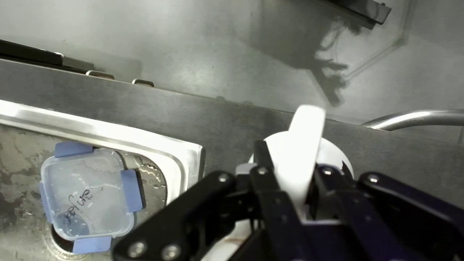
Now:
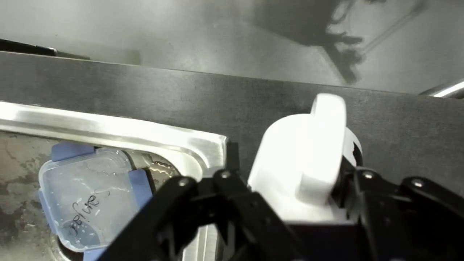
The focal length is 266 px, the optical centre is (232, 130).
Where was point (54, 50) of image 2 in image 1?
[61, 56]
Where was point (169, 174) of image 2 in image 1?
[156, 176]
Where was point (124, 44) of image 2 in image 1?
[127, 53]
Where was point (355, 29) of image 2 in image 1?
[341, 57]
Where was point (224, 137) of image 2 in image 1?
[201, 146]
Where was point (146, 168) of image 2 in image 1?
[136, 169]
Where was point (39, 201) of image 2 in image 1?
[39, 192]
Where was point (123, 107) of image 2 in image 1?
[121, 116]
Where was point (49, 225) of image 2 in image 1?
[46, 214]
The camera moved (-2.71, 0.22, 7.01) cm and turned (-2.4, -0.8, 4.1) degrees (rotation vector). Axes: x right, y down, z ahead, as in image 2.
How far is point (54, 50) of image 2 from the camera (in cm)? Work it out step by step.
Same point in image 1: (61, 56)
Lens distortion: small
Corrected for the turn = (61, 56) rotated by (2.4, 0.8, -4.1) degrees = (59, 57)
Disparity in y = 57 − 50 = 7 px, too small to triangulate
Depth ≈ 95.8 cm
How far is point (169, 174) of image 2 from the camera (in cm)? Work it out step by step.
Same point in image 1: (156, 176)
Lens distortion: small
Corrected for the turn = (156, 176) rotated by (2.4, 0.8, -4.1) degrees = (164, 170)
Disparity in x = 164 − 169 = -5 px, too small to triangulate
Depth ≈ 43.4 cm
